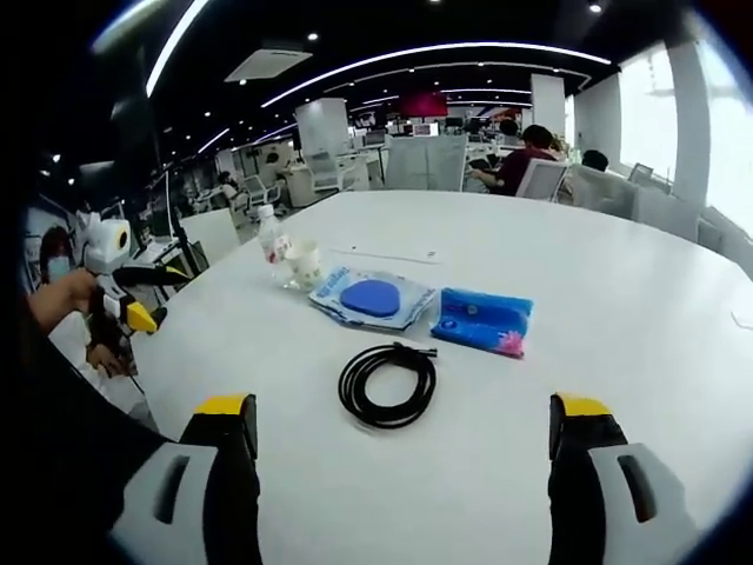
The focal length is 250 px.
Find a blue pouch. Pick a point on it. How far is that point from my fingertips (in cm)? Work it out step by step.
Where the fingertips would meet: pixel (416, 388), depth ≈ 12.8 cm
Blue pouch: pixel (482, 320), depth ≈ 34.2 cm
Forward = object depth - fingertip depth = 34.2 - 12.8 = 21.4 cm
Right of the fingertips ≈ 11.4 cm
Down from the fingertips ≈ -0.7 cm
Distance = sqrt(forward^2 + right^2 + down^2) = sqrt(21.4^2 + 11.4^2 + (-0.7)^2) = 24.3 cm
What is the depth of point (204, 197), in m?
4.213
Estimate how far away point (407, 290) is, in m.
0.446
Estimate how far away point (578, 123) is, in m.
3.269
